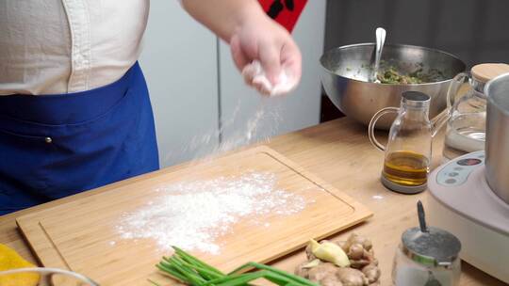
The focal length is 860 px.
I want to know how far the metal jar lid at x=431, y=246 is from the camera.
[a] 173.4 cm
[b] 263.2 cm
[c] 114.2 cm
[c]

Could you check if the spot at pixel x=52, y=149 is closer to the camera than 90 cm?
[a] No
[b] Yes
[a]

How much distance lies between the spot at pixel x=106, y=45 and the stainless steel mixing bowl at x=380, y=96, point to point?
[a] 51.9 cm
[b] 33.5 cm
[a]

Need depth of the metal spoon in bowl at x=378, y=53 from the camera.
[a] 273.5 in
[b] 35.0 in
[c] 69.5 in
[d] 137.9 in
[c]

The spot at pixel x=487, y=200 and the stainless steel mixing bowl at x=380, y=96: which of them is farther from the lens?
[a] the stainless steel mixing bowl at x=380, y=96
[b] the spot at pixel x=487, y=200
[a]

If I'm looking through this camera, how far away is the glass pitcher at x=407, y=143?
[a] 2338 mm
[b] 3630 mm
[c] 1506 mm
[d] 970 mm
[c]

